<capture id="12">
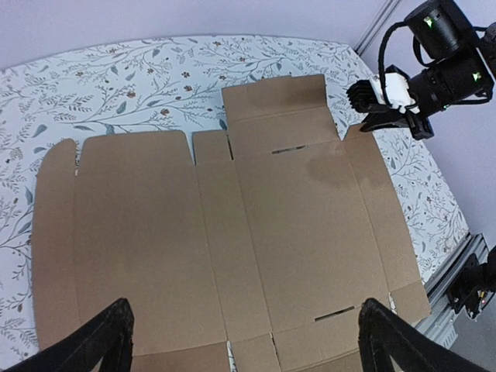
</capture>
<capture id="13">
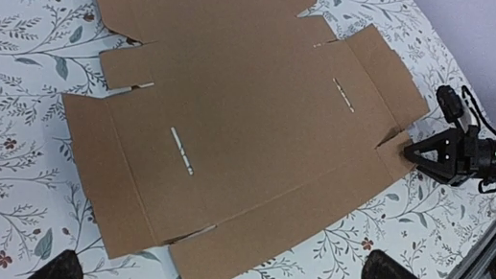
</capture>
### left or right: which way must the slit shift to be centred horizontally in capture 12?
left

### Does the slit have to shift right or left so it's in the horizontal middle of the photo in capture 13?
right

